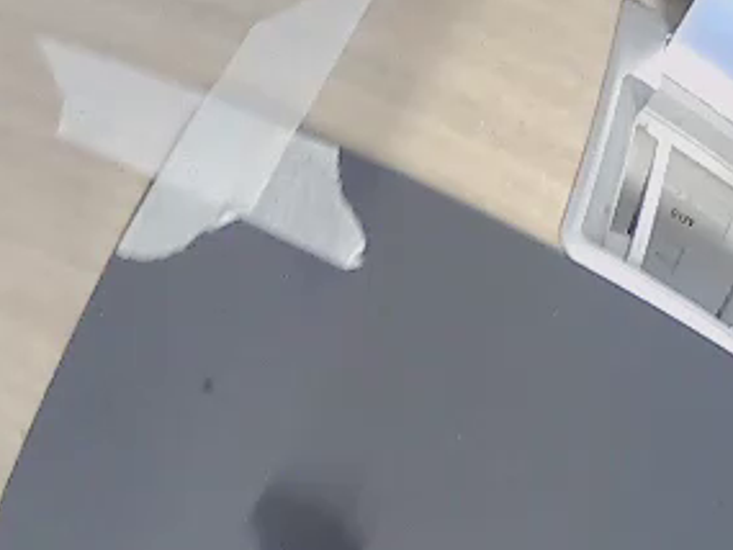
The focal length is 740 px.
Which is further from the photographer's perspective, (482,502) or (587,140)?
(587,140)

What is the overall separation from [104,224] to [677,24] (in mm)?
215

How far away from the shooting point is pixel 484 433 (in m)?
0.20

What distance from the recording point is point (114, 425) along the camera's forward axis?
0.19 metres

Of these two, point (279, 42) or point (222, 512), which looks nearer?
point (222, 512)

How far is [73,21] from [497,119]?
143 millimetres

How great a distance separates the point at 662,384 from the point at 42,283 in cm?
18.8

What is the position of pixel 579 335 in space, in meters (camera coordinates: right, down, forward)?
(0.063, 0.017, 0.202)

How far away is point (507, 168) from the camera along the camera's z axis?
0.698 feet

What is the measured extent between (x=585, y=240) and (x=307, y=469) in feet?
0.34

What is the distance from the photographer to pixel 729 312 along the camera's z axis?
0.23 m

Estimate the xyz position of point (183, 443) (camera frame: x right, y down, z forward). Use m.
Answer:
(-0.048, 0.045, 0.189)

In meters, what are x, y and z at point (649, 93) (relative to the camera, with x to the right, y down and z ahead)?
(0.105, -0.066, 0.231)

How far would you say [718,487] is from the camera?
19.5cm

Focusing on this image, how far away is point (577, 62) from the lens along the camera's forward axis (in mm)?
224

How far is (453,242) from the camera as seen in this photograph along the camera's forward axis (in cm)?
20.6

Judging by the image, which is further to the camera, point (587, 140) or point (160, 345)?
point (587, 140)

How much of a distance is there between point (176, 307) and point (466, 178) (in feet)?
0.30

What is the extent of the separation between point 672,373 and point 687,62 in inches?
4.69

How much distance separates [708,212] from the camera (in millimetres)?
235

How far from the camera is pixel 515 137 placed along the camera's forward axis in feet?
0.71
